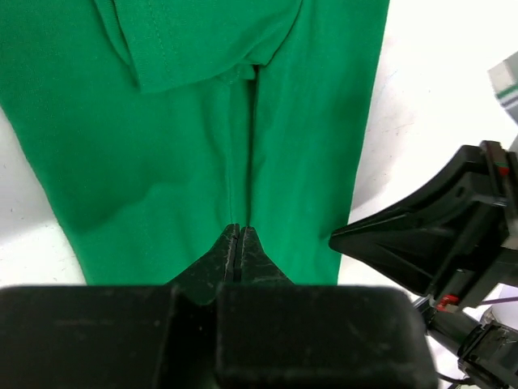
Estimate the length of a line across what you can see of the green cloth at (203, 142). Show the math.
True size ≈ 21.8 cm
Opposite edges: (20, 142), (361, 142)
Apparent size = 361 − 20 = 341 px
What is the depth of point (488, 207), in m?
0.169
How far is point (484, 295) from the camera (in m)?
0.199
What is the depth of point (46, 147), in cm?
14.1
